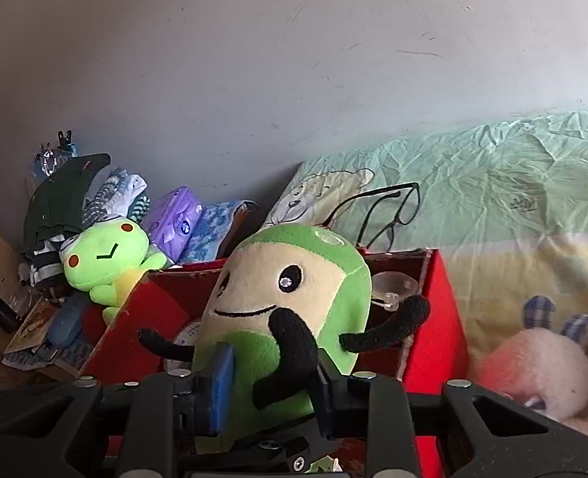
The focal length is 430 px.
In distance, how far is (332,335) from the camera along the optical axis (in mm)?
161

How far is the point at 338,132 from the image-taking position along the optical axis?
2.285 feet

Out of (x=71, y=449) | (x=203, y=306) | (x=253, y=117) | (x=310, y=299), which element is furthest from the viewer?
(x=253, y=117)

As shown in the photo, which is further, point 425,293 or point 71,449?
point 425,293

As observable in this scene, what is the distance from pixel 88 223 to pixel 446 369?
2.235 ft

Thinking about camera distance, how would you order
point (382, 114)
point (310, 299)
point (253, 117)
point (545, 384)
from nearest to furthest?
point (310, 299) → point (545, 384) → point (382, 114) → point (253, 117)

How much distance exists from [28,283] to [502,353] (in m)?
1.118

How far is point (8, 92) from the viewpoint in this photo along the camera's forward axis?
3.126ft

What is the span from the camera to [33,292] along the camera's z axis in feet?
3.187

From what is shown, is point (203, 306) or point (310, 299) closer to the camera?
point (310, 299)

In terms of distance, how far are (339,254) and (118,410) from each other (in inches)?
4.86

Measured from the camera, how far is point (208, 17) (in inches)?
24.36

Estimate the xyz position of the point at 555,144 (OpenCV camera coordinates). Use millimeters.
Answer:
(328, -118, 462)

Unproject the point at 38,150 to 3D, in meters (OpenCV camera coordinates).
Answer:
(-0.744, -0.265, 1.092)

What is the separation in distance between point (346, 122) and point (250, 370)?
59.2 cm

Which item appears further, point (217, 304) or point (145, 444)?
point (217, 304)

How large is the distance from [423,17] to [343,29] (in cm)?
11.6

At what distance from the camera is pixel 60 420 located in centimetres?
6.7

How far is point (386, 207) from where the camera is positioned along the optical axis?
0.537m

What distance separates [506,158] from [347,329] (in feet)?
1.404

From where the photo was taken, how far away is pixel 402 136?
65.0cm

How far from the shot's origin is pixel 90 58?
0.771 metres

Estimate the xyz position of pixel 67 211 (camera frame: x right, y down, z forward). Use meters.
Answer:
(-0.425, -0.053, 0.735)
